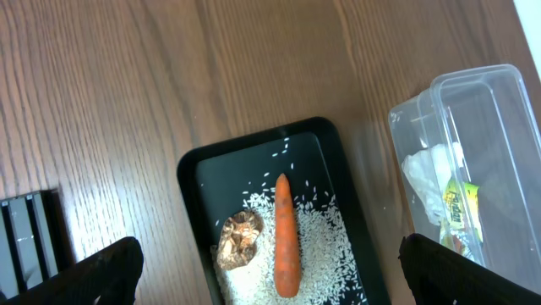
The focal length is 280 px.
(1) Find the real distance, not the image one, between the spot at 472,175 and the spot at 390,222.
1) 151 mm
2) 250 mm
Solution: 1
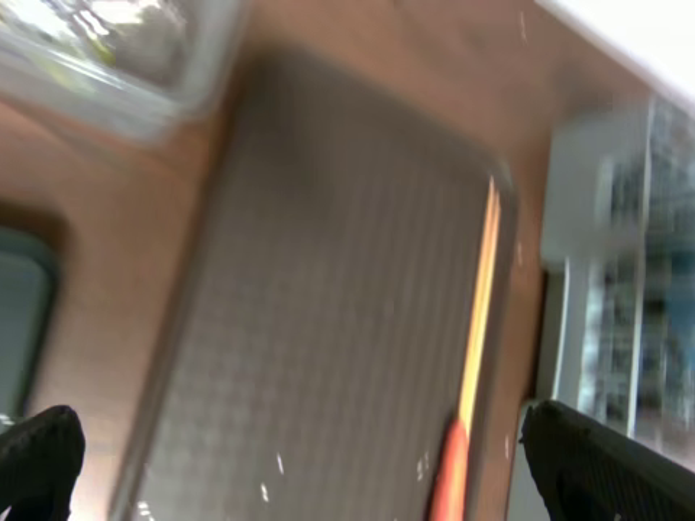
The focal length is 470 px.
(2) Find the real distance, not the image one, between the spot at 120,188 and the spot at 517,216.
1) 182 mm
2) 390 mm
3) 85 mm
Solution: 2
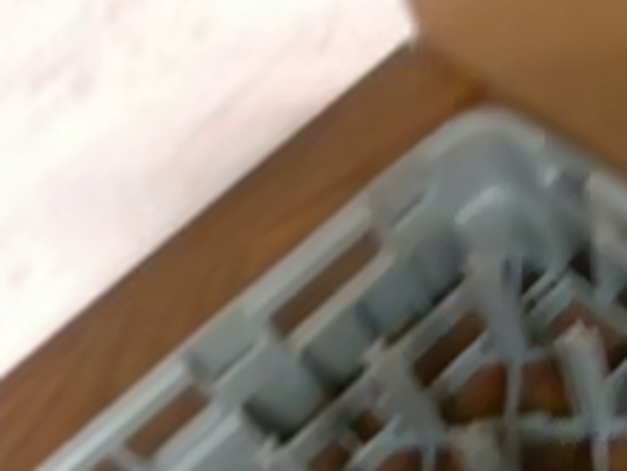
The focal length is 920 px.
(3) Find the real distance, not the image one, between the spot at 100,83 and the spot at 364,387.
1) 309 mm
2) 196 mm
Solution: 2
